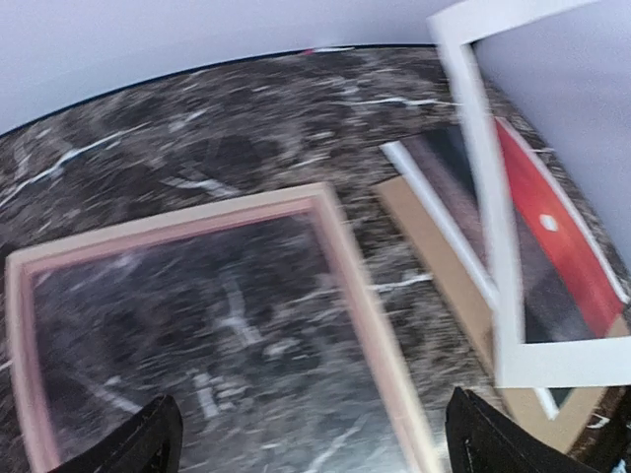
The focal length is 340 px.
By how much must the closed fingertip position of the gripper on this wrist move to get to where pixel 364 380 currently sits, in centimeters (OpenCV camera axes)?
(4.8, 7.2, 18.5)

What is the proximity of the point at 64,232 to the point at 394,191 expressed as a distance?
0.358m

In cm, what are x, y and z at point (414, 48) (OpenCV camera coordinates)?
(20.6, -36.1, 55.6)

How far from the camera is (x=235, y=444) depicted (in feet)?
0.766

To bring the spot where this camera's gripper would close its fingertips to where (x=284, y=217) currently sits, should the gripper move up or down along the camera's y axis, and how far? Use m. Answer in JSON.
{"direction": "up", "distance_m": 0.074}

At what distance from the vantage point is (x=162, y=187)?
323mm

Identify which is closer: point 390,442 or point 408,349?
point 390,442

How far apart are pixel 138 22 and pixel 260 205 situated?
288 millimetres

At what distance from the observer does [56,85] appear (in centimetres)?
32.8

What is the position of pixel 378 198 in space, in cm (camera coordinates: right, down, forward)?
(7.9, -4.3, 36.8)

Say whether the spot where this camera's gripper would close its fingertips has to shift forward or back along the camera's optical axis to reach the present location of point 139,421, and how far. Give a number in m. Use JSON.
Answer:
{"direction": "back", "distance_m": 0.020}

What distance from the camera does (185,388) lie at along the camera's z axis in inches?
9.70

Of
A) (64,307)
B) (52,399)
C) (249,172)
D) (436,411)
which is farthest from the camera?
(249,172)

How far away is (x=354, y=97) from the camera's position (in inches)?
17.45

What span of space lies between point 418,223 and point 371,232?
0.059 meters

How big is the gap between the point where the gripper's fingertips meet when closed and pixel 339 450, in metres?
0.200

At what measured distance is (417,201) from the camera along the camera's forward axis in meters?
0.374

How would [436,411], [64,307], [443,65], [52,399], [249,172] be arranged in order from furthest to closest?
[443,65]
[249,172]
[436,411]
[64,307]
[52,399]

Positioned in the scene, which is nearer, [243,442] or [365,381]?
[243,442]

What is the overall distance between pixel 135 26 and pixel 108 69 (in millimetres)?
71

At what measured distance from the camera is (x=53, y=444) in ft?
0.636

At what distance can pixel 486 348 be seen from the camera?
308 mm

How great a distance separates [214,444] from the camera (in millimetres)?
230

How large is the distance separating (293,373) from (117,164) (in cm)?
28.2

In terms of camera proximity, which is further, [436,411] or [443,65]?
[443,65]

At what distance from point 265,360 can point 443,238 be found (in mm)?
230

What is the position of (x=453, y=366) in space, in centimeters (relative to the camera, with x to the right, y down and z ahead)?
(14.4, 12.7, 29.7)
